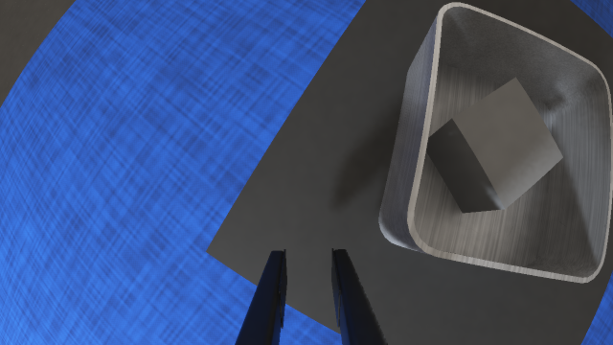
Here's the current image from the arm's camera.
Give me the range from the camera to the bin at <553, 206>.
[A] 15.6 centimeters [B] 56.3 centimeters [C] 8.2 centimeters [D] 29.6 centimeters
A
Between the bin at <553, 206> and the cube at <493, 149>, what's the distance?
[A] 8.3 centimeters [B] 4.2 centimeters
A
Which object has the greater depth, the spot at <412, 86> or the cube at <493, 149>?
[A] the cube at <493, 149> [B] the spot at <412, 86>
B
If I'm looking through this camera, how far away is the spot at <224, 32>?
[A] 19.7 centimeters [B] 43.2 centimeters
A
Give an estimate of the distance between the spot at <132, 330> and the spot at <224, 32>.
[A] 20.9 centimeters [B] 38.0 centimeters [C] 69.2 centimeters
A
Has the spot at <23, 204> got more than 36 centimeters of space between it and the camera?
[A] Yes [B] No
B
